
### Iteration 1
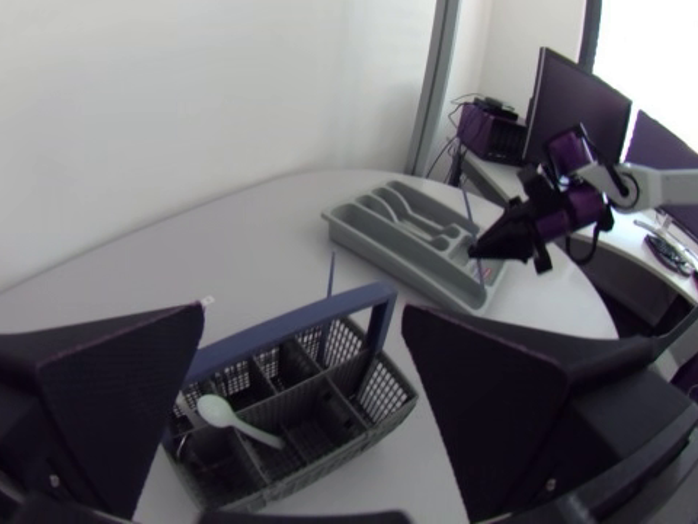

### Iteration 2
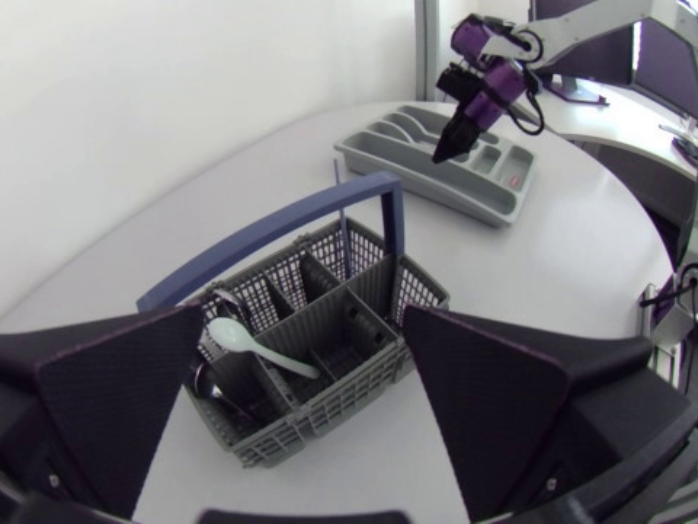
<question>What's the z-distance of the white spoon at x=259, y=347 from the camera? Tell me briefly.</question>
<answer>That's 0.257 metres.</answer>
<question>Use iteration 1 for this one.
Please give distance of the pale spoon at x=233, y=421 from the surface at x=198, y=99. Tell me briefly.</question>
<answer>Somewhere around 0.610 metres.</answer>
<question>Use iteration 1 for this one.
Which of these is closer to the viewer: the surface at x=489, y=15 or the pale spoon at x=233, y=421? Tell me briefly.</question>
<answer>The pale spoon at x=233, y=421 is closest.</answer>
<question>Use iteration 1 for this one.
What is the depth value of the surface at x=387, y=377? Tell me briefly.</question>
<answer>0.330 metres.</answer>
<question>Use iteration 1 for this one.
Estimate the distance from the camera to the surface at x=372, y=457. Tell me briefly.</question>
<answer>The depth is 0.346 metres.</answer>
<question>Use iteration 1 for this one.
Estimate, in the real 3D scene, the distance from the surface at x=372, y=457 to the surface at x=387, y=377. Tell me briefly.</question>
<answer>I get 0.115 metres.</answer>
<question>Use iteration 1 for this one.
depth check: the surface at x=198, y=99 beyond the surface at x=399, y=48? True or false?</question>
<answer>false</answer>
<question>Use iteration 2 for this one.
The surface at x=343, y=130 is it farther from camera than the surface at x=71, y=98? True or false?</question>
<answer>true</answer>
